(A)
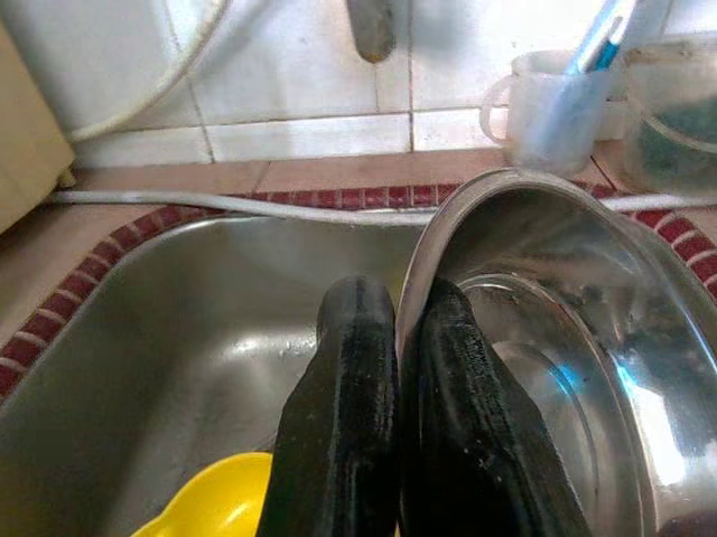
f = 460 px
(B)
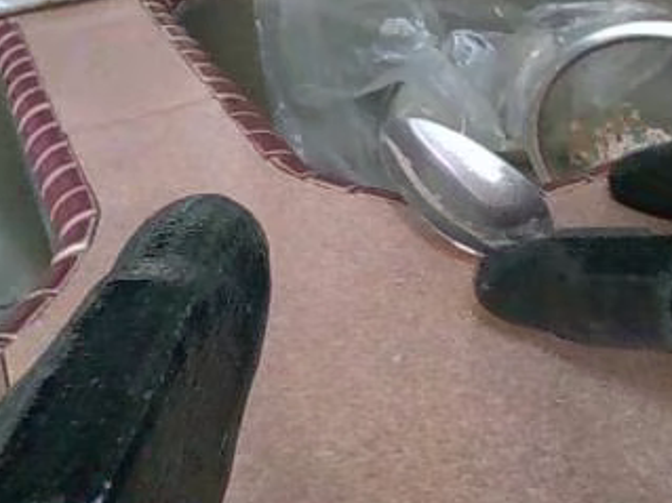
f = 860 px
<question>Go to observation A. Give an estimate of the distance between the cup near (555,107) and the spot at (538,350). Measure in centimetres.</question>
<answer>~21.6 cm</answer>
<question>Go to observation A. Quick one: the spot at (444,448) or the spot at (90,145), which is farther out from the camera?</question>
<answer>the spot at (90,145)</answer>
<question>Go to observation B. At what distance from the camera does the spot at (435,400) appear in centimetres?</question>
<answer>~20.9 cm</answer>
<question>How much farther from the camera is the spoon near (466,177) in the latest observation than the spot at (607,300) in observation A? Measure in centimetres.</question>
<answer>9.0 cm</answer>
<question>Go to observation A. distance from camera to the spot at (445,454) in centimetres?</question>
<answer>~6.1 cm</answer>
